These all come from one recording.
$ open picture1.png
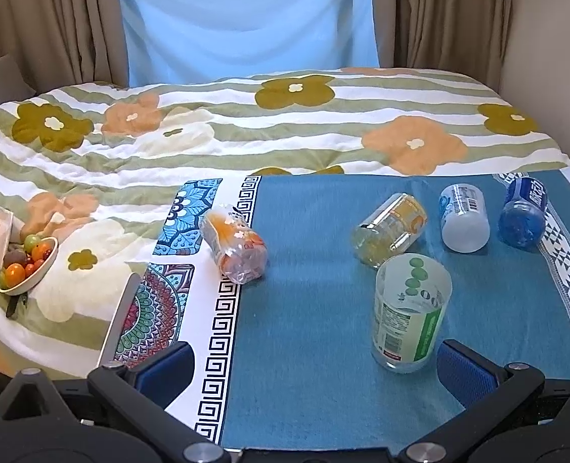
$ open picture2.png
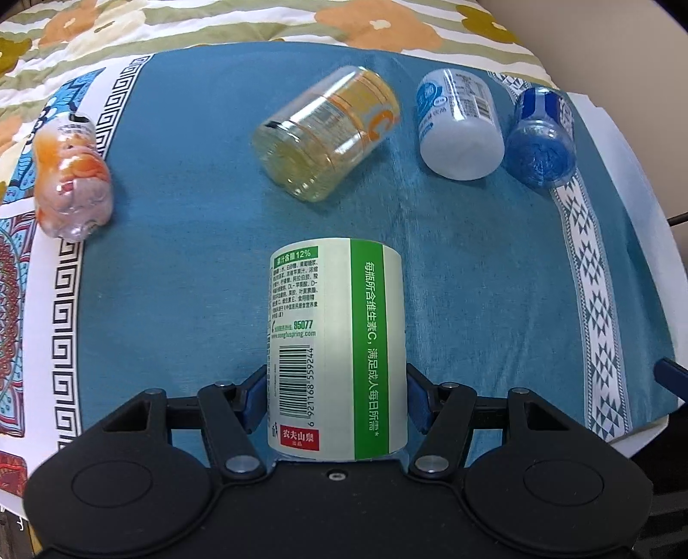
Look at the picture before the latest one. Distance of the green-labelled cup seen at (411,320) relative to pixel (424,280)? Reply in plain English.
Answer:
Measured in 3D, the distance from pixel (424,280) to the green-labelled cup seen at (411,320) is 3.4 cm.
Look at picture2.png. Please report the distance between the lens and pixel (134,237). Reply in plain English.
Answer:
Pixel (134,237) sits 18.6 cm from the camera.
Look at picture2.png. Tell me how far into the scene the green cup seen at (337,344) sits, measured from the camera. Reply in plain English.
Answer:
Seen from the camera, the green cup seen at (337,344) lies at a depth of 11.1 cm.
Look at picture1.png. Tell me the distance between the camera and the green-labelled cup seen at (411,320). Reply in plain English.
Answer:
The green-labelled cup seen at (411,320) is at a depth of 27.8 cm.
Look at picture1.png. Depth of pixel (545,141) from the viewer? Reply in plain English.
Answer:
Measured from the camera, pixel (545,141) is 88.4 cm away.
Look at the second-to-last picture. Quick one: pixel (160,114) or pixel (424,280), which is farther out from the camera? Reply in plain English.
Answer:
Comparing how far pixel (424,280) and pixel (160,114) are from the camera, the farther is pixel (160,114).
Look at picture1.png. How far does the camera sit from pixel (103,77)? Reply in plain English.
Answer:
Pixel (103,77) appears at a camera distance of 151.9 cm.
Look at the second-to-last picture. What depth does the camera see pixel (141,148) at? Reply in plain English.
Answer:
Pixel (141,148) lies at roughly 111.4 cm from the camera.
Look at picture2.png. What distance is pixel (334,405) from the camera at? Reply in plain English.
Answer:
From where the picture was taken, pixel (334,405) is about 10.7 cm away.
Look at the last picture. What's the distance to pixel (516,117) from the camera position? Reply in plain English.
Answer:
The image puts pixel (516,117) at a depth of 22.4 cm.
